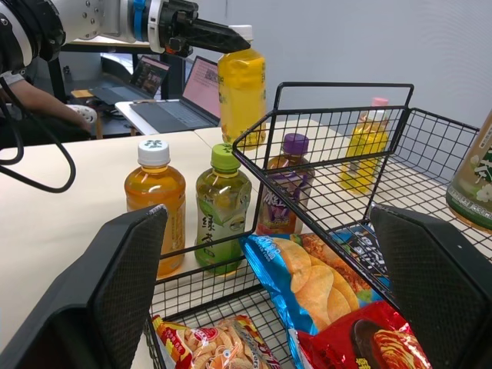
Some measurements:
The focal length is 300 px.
Considering only the laptop and the green-capped bottle at (223, 186), is the green-capped bottle at (223, 186) in the background or the foreground?
Answer: the foreground
Assuming the lens faces south, is the purple-capped bottle at (277, 219) east or west of the laptop?
Answer: west
Rotating the picture 90 degrees counterclockwise, which would sit farther left, the laptop or the green-capped bottle at (223, 186)?
Answer: the laptop
Suppose someone exchanges the positions of the purple-capped bottle at (277, 219) and the laptop; where would the laptop sit relative to the purple-capped bottle at (277, 219) in the photo, left or right?
Answer: right
Rejecting the object shown lower in the frame, which of the laptop or the green-capped bottle at (223, 186) would be chosen?
Answer: the laptop
